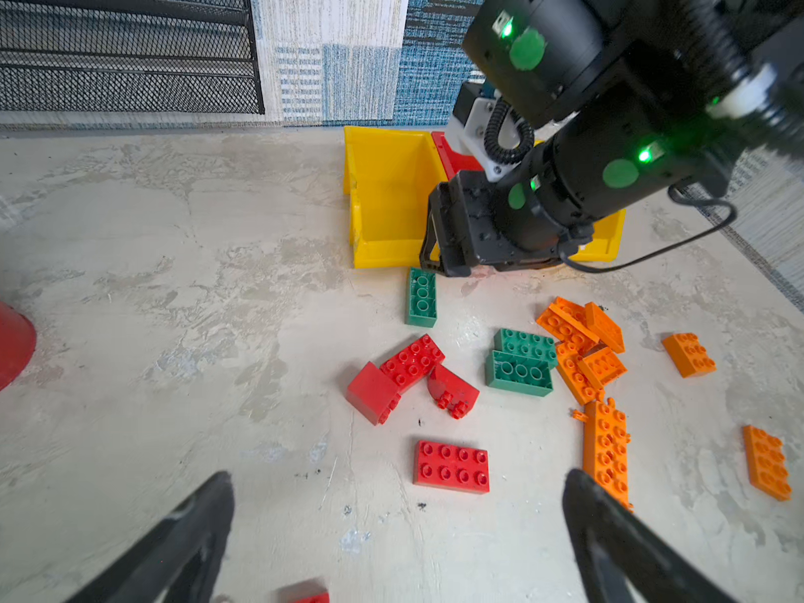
Quick check: fingertips to the red lego located at (451, 468), along the approach axis, how far? Use a full sentence.
The forward offset of the red lego located at (451, 468) from the gripper's fingertips along the gripper's pointing direction is 136 millimetres.

gripper has to go left to reach the red lego located at (451, 468)? Reply YES or NO.
NO.

how much do we shift the wrist sideways to center the fingers on the red bin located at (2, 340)
Use a full sentence.
Relative to the jaws, the side-to-side position of the red bin is 320 millimetres left.

How far must I push the gripper forward so the fingertips line up with the red bin? Use a full sentence.
For the fingertips to be even with the red bin, the arm must advance 172 millimetres.

